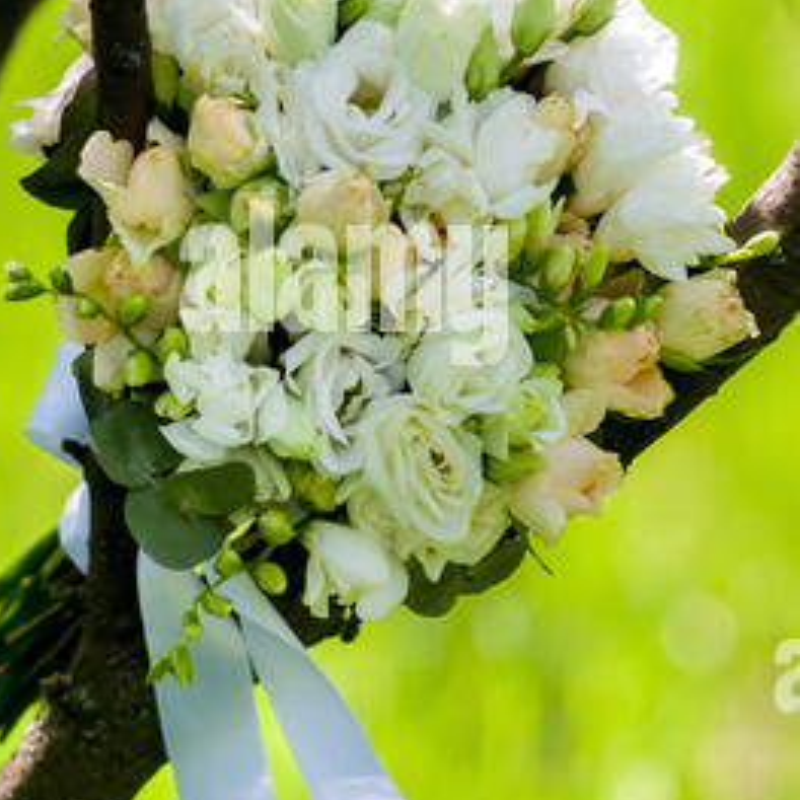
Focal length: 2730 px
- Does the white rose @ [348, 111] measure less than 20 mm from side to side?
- no
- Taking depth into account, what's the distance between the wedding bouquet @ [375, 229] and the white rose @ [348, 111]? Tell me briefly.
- ~40 mm
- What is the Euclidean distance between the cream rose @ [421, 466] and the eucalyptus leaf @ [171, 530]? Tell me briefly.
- About 90 mm, straight-line.
